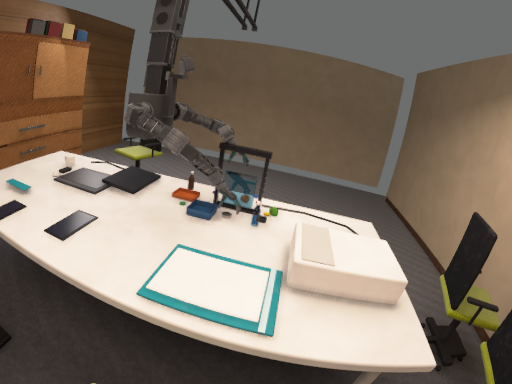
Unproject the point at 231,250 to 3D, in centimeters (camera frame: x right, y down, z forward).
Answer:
(-11.7, 27.9, 121.6)

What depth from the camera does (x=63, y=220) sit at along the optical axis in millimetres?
1088

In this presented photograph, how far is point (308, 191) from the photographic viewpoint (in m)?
4.707

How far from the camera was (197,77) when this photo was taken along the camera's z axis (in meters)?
5.878

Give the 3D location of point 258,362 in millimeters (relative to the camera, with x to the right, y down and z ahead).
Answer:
(15, 1050, 1366)

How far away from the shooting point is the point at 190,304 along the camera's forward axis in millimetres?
825

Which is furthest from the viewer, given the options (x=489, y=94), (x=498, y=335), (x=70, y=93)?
(x=70, y=93)

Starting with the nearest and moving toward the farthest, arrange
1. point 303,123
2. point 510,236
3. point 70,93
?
point 510,236 → point 70,93 → point 303,123

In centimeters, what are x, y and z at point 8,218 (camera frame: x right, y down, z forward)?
(-134.2, 14.4, 95.2)

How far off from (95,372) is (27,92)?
3.164 metres

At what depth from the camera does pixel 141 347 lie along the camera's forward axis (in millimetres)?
1281

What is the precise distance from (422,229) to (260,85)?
4549 millimetres

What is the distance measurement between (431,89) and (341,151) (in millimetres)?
2659

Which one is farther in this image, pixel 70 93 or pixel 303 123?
pixel 303 123

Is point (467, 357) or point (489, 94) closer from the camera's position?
point (467, 357)

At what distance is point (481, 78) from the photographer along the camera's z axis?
7.178ft

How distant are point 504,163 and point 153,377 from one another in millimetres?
3460

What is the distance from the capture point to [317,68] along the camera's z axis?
537.2 cm

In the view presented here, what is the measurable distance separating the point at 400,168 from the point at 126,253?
504.2cm

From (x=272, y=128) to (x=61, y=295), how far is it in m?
5.411

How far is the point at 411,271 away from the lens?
2.600 meters

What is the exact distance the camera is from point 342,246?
114.4 centimetres

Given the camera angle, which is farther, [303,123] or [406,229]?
[303,123]
